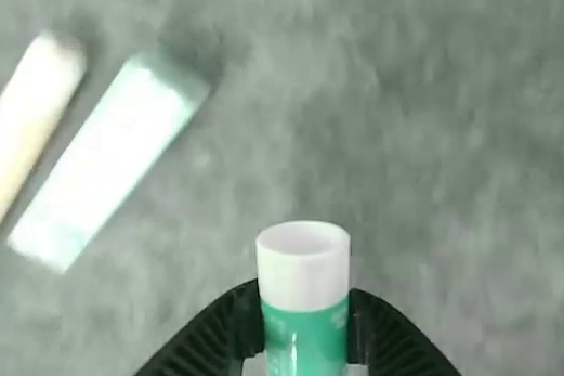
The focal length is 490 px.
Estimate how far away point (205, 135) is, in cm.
13.2
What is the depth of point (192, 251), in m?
0.153
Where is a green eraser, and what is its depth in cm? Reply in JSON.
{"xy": [155, 95], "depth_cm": 12.9}
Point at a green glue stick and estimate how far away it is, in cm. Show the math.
Position in the image: (313, 367)
Edge pixels: (265, 351), (346, 351)
Apparent size = 346 - 265 = 81 px
True size ~ 2.0 cm
Depth = focal length * true size / apparent size = 490 * 2.0 / 81 = 12.1 cm
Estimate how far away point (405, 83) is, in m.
0.122
